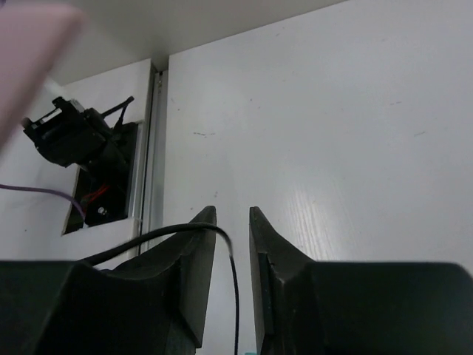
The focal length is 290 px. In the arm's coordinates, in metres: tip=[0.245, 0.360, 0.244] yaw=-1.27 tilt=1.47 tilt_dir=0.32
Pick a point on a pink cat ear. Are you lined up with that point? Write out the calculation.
Pink cat ear: pixel (37, 32)
Going straight down, the gripper lands at: (279, 300)
Offset right in the picture ≈ -0.012 m
Offset up in the picture ≈ -0.013 m, ignoring height (the point only appears above the landing spot because of the viewpoint)
Picture right, in the arm's axes = (cos(yaw), sin(yaw)) = (cos(-1.27), sin(-1.27)) = (0.296, -0.955)
Picture up, in the arm's axes = (-sin(yaw), cos(yaw)) = (0.955, 0.296)
Move = offset right * picture right + offset up * picture up = -0.012 * (0.296, -0.955) + (-0.013) * (0.955, 0.296) = (-0.016, 0.008) m
New position = tip + move = (0.245, 0.360) + (-0.016, 0.008) = (0.229, 0.368) m
Distance to move = sqrt((-0.016)^2 + 0.008^2) = 0.018 m
Lined up (within 0.02 m)? 0.018 < 0.02, so yes
